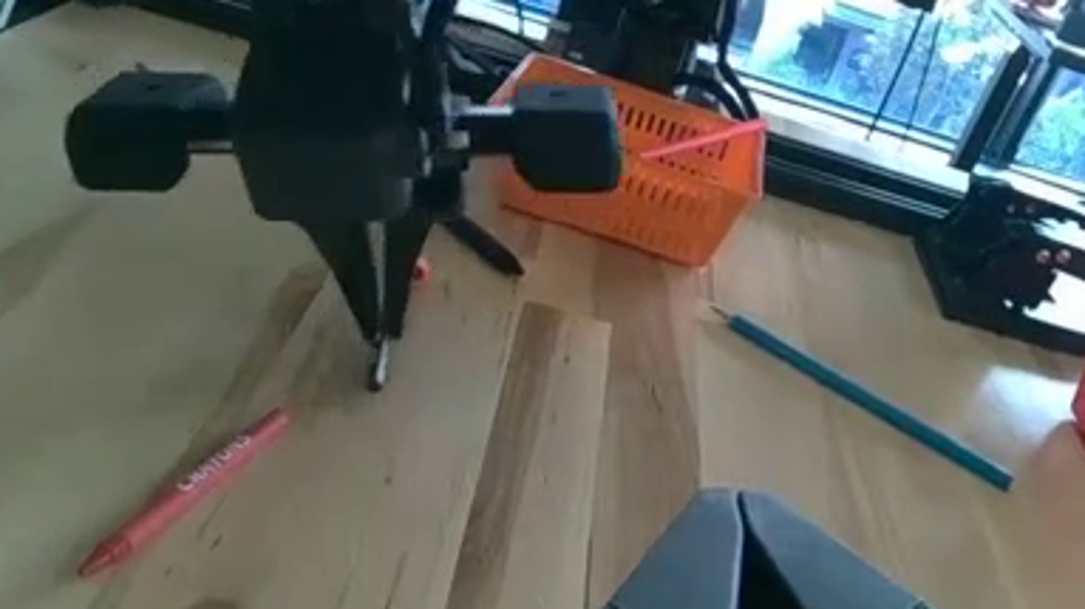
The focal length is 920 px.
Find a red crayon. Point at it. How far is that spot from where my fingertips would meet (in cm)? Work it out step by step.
Where the fingertips would meet: at (745, 526), depth ≈ 10.9 cm
Red crayon: at (228, 463), depth ≈ 29.9 cm
Forward = object depth − fingertip depth = 29.9 − 10.9 = 19.0 cm
Right of the fingertips ≈ -15.0 cm
Down from the fingertips ≈ 1.2 cm
Total distance = √(forward² + right² + down²) = √(19.0² + (-15.0)² + 1.2²) = 24.2 cm
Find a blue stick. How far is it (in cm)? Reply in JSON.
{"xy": [749, 329], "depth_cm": 47.6}
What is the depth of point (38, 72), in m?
0.470
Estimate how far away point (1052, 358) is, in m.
0.567
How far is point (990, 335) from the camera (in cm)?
56.6
